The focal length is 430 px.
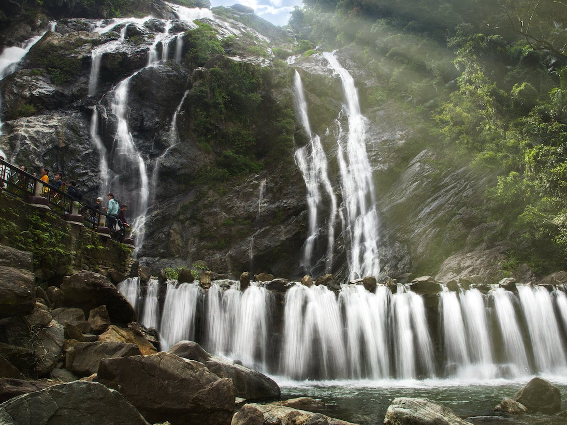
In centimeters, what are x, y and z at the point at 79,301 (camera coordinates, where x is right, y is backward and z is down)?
(-543, -1231, 238)

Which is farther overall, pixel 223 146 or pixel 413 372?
pixel 223 146

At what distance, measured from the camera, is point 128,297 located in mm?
17322

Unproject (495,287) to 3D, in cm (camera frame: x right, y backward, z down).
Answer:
(864, -1694, 305)

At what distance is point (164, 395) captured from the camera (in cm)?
662

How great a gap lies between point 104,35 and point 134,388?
38.6 meters

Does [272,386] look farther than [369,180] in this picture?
No

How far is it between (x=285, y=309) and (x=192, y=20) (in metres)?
44.3

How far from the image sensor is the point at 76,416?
427 centimetres

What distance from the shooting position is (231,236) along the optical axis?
29.7 metres

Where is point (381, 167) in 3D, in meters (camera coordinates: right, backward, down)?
(7.33, -31.57, -3.37)

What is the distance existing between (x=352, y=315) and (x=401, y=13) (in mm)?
40793

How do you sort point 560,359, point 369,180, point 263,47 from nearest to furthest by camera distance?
point 560,359 < point 369,180 < point 263,47

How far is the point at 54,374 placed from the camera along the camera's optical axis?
26.1 feet

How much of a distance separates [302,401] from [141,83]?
30.8 meters

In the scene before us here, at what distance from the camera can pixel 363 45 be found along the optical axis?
46.1 meters

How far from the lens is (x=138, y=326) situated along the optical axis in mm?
12416

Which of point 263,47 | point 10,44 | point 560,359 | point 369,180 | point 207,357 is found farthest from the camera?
point 263,47

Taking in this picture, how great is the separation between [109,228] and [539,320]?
17682mm

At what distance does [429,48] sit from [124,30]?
2871cm

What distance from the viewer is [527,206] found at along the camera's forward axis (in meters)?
23.7

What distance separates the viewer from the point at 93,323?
11380 millimetres

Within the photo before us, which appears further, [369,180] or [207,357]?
[369,180]
